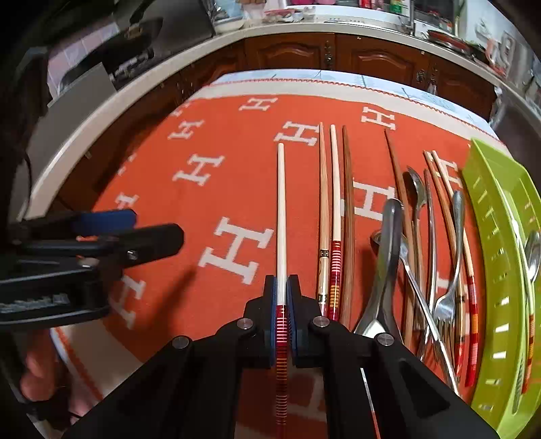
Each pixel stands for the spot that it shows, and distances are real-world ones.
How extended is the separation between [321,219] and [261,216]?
49 mm

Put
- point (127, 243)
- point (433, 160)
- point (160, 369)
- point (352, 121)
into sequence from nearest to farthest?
1. point (160, 369)
2. point (127, 243)
3. point (433, 160)
4. point (352, 121)

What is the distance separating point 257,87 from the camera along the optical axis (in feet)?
1.03

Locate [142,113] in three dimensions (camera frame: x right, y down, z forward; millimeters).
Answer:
(-301, -262, 327)

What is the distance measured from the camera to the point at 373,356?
0.06 metres

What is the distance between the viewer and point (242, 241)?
16.1 centimetres

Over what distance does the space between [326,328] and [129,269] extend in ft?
0.61

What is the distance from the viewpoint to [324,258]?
0.465 feet

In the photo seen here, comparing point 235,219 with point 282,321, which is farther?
point 235,219

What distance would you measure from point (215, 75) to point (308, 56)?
0.36 m

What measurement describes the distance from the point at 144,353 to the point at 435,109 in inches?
20.38

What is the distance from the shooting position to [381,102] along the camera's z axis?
0.25 m

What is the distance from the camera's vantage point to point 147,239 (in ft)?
0.31

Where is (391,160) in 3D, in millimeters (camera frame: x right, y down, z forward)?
(116, -74, 184)

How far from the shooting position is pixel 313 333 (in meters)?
0.07

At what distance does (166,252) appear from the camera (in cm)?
10.5

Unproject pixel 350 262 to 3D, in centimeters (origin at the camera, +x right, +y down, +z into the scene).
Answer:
(4.9, 2.1, 13.8)

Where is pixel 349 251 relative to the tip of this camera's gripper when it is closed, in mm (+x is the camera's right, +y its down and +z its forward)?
(49, -23, 13)

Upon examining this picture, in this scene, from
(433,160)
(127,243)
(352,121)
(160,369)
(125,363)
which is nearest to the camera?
(160,369)

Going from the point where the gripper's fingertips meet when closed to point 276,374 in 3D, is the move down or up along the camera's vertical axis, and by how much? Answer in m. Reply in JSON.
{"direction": "down", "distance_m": 0.054}

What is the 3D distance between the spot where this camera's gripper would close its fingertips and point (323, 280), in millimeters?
29

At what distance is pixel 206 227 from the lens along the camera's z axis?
0.17m

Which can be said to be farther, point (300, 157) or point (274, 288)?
point (300, 157)

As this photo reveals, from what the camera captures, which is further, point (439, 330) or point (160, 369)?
point (439, 330)

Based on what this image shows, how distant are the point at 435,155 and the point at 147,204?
337 millimetres

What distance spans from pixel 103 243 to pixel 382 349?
0.12 metres

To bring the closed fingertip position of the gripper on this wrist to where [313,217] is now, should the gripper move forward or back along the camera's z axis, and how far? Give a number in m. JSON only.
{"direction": "forward", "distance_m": 0.034}
